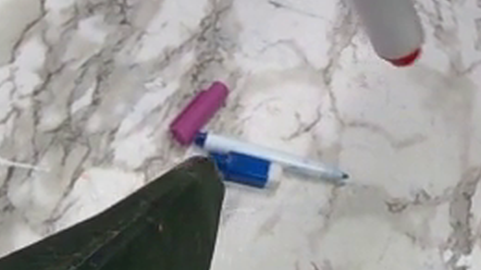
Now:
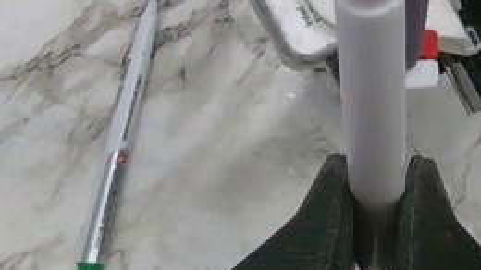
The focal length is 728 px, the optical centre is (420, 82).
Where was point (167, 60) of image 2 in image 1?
out of view
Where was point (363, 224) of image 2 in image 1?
on the gripper
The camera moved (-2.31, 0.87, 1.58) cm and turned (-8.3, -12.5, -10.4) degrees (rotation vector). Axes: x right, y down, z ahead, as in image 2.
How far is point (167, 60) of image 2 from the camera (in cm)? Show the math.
Match in image 1: out of view, so can't triangulate
Depth ≈ 33.6 cm
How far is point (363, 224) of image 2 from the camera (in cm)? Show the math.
Match in image 1: it moves with the camera, so can't triangulate
Depth ≈ 12.0 cm
